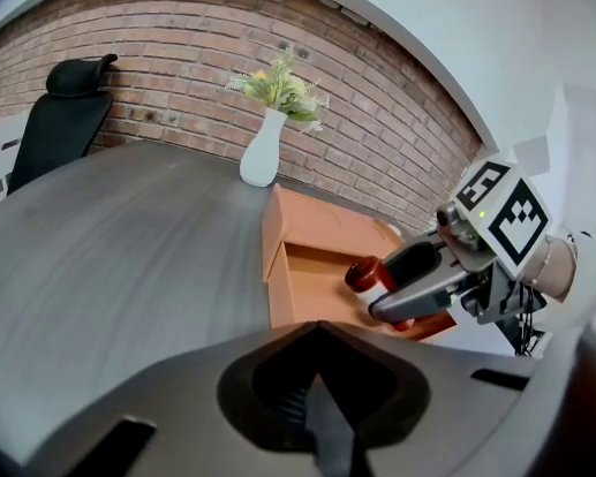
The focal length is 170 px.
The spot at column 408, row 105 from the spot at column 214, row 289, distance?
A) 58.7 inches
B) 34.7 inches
B
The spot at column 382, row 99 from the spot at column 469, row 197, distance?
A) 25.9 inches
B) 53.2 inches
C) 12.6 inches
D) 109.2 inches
A
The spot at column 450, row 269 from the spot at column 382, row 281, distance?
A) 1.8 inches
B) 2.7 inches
B
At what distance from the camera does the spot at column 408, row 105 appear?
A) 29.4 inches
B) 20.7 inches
B
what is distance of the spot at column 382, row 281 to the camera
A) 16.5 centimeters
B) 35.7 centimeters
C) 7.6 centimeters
A
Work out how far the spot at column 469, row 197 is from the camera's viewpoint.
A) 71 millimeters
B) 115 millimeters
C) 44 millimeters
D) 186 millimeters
B
